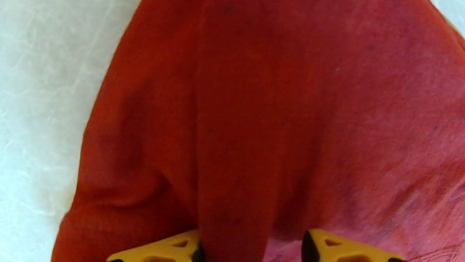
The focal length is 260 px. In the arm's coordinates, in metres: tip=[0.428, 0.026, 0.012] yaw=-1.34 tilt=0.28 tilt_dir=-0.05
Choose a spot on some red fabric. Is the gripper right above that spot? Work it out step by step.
Red fabric: pixel (284, 88)
Spot straight below the gripper: (235, 225)
Gap right in the image ≈ 0.015 m
Gap up in the image ≈ 0.053 m
Image right, in the arm's axes = (cos(yaw), sin(yaw)) = (cos(-1.34), sin(-1.34)) = (0.229, -0.973)
Image up, in the arm's axes = (-sin(yaw), cos(yaw)) = (0.973, 0.229)
Move = gap right · image right + gap up · image up = 0.015 · (0.229, -0.973) + 0.053 · (0.973, 0.229) = (0.055, -0.002) m
Goal = tip + move = (0.428, 0.026) + (0.055, -0.002) = (0.483, 0.024) m
Length of the move = √(0.055² + (-0.002)²) = 0.055 m
Lined up (within 0.02 m)? 0.055 ≥ 0.02, so no
